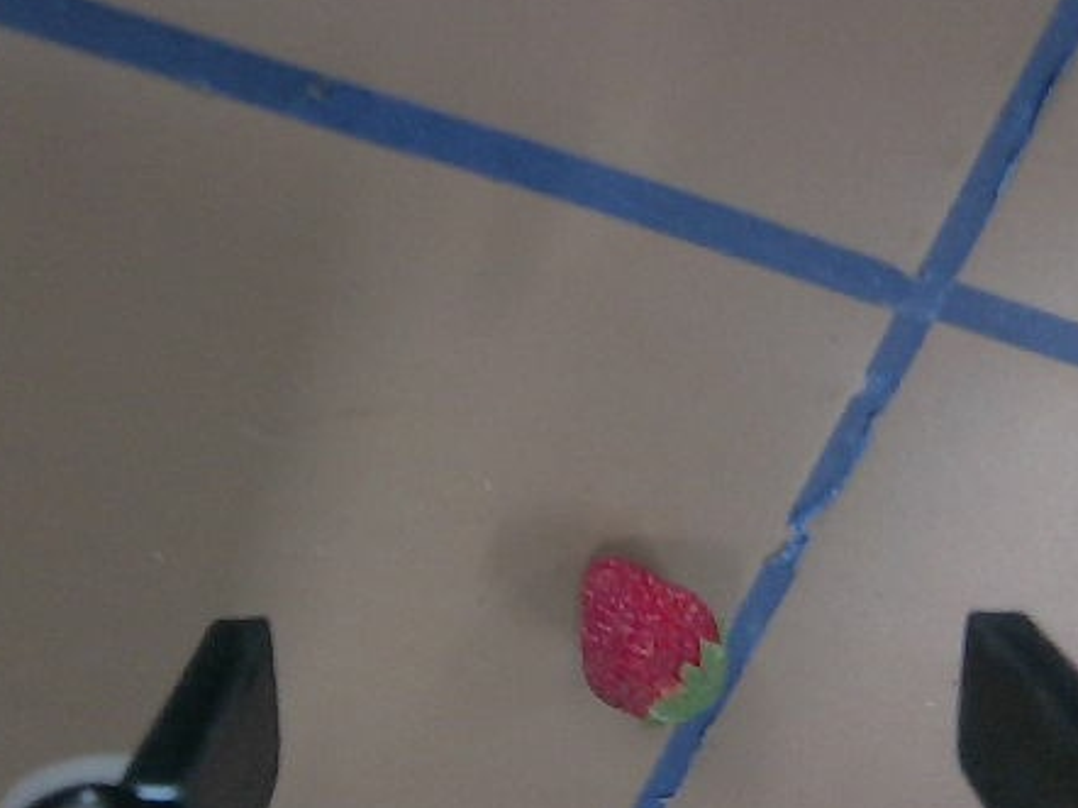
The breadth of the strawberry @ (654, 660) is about 31 mm.
